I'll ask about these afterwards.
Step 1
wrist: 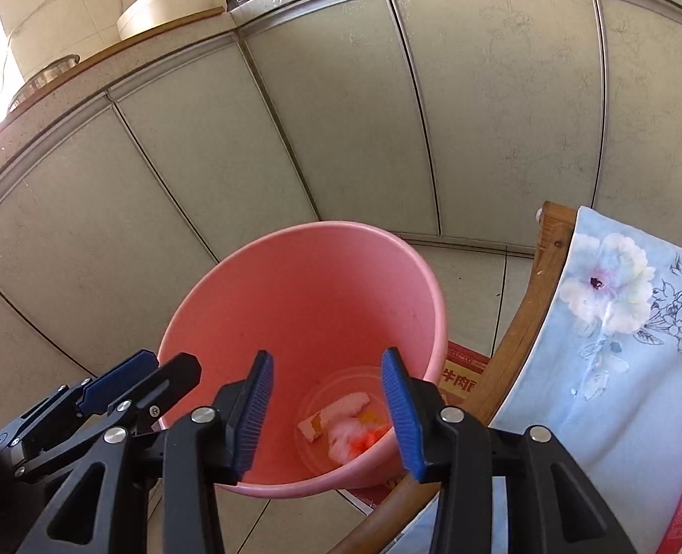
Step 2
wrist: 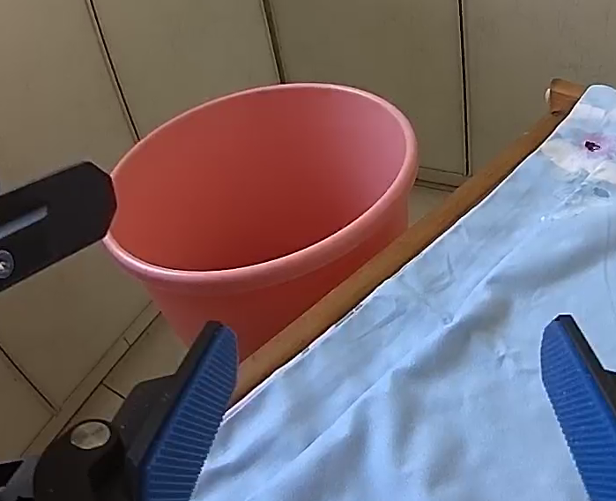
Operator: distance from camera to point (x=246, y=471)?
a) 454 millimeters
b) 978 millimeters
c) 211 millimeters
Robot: c
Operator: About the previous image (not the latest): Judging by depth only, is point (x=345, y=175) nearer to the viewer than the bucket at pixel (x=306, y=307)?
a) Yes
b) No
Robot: b
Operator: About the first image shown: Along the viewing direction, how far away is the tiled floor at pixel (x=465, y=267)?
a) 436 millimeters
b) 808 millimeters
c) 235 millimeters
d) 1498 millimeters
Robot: b
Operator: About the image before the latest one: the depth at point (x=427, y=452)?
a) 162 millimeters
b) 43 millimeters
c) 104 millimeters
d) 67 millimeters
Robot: d
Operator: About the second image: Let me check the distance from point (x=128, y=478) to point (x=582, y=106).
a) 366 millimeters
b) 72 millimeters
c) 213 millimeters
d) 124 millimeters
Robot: a
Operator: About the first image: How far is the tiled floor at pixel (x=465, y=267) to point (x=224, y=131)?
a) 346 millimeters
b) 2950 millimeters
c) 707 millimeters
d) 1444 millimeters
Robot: c
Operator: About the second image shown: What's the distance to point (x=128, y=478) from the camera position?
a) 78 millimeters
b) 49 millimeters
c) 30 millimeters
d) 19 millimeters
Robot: a
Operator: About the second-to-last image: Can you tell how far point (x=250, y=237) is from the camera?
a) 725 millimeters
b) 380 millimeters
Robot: a
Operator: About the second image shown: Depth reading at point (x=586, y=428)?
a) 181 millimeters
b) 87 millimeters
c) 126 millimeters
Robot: b
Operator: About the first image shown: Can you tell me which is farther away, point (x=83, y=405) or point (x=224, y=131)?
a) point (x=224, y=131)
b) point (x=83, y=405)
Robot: a
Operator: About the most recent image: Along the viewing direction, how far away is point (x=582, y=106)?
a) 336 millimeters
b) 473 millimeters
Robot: a
